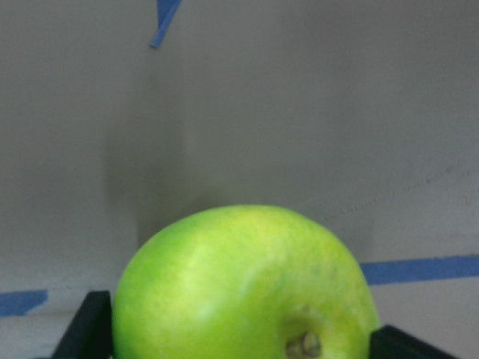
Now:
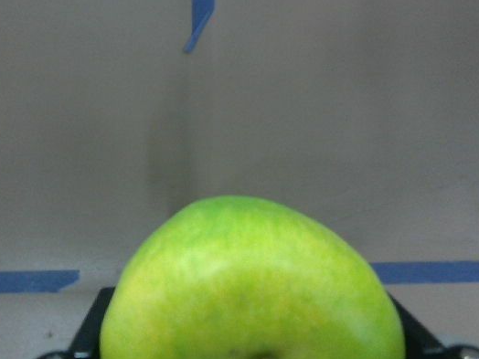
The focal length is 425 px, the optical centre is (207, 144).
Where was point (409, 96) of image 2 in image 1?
[392, 86]
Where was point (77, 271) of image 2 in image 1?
[44, 291]
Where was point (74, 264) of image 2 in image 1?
[41, 283]
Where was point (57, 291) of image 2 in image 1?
[23, 314]
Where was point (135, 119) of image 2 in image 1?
[100, 122]
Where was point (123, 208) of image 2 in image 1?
[92, 221]
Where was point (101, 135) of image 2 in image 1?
[63, 142]
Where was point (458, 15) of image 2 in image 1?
out of view
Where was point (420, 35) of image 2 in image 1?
[402, 21]
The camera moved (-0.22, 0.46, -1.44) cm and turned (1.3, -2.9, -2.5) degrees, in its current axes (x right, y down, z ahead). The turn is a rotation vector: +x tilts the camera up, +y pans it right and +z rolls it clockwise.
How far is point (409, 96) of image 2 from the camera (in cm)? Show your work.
Match in image 1: (392, 86)
Lens distortion: small
Corrected for the turn = (392, 86) rotated by (-1.3, 2.9, 2.5) degrees = (420, 103)
Disparity in x = 420 - 409 = 11 px
Pixels from centre = 420 - 207 = 213 px
Depth = (focal length × move right - pixels from centre × move ahead) / disparity = (425 × (-0.22) - 213 × (-1.44)) / 11 = (-93.5 - (-306.72)) / 11 = 213.22 / 11 = 19.4 cm
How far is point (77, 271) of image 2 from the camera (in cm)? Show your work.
Match in image 1: (44, 291)
Lens distortion: small
Corrected for the turn = (44, 291) rotated by (-1.3, 2.9, 2.5) degrees = (61, 292)
Disparity in y = 292 - 271 = 21 px
Pixels from centre = 292 - 144 = 148 px
Depth = (focal length × move down - pixels from centre × move ahead) / disparity = (425 × 0.46 - 148 × (-1.44)) / 21 = (195.5 - (-213.12)) / 21 = 408.62 / 21 = 19.5 cm
